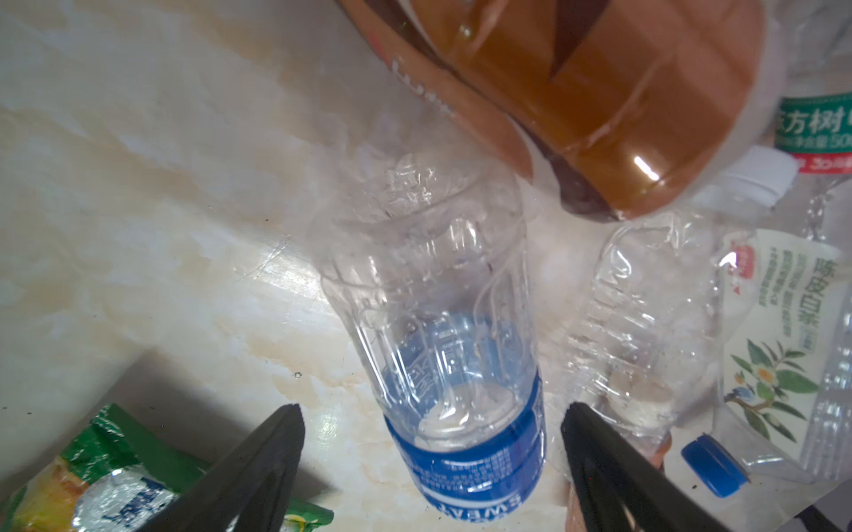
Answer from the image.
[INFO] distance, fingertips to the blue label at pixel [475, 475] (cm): 2.4
